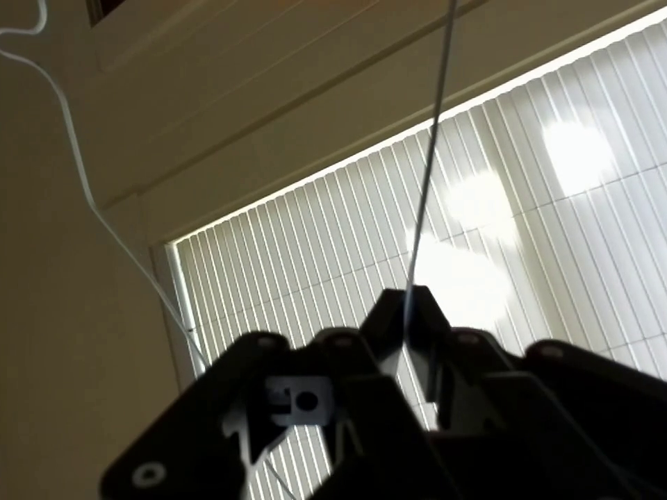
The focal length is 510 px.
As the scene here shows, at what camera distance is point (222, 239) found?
39.27 inches

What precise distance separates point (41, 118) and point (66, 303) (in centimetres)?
48.8

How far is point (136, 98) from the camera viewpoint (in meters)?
1.122

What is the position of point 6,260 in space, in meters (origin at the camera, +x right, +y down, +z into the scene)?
(-0.856, 0.026, 1.298)

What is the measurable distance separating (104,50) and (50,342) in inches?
27.61

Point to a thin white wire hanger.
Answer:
[429, 160]

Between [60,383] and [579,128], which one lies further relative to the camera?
[60,383]

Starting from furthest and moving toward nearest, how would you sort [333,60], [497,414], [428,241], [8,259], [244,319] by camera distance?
[8,259] → [244,319] → [333,60] → [428,241] → [497,414]

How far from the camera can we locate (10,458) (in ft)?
4.004

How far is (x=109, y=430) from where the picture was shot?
1.069 m

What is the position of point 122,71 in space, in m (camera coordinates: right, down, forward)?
(-0.482, -0.407, 1.145)

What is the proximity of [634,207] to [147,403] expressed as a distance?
3.032 ft

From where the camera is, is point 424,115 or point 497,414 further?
point 424,115

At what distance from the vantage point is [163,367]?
1.015m

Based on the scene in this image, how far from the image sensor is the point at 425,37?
82.3cm

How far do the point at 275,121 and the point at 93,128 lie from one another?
1.702ft

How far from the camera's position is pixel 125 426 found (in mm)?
1048

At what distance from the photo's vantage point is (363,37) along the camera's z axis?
87.5 cm
